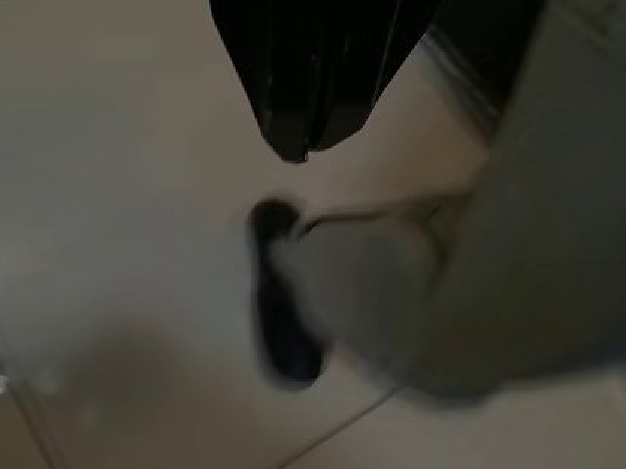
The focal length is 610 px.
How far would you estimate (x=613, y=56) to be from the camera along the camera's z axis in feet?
0.48

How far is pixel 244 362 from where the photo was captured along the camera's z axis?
1.999ft

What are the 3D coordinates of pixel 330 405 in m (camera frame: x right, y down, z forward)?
(0.017, 0.172, 0.621)

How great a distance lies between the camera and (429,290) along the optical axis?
248 mm

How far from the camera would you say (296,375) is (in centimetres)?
60.9

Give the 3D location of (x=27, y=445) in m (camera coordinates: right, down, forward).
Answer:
(-0.272, 0.202, 0.559)

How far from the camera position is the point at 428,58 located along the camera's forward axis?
0.67 metres

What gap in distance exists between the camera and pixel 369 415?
0.62m

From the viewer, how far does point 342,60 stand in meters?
0.08

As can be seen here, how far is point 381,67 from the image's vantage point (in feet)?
0.27

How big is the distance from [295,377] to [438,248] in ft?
1.31

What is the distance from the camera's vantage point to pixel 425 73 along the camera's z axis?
0.67 metres

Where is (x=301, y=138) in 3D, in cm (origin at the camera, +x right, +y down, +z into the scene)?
(-0.2, -1.5, 9.5)

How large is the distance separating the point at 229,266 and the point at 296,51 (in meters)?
0.54
